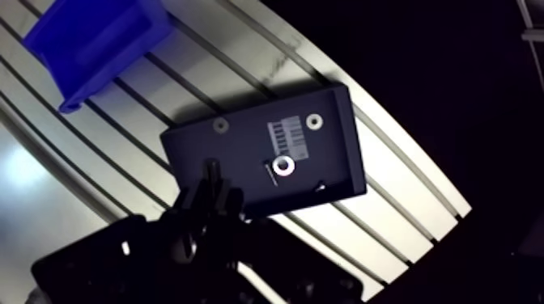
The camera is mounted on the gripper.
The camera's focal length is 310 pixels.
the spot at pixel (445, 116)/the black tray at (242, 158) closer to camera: The black tray at (242, 158).
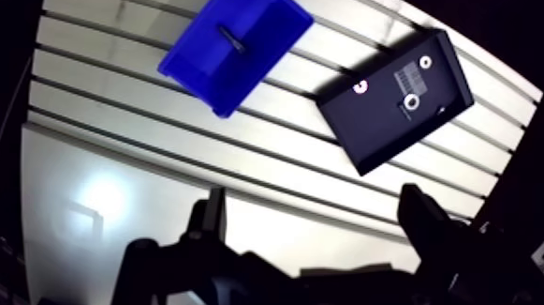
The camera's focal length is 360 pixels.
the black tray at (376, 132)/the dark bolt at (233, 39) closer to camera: The dark bolt.
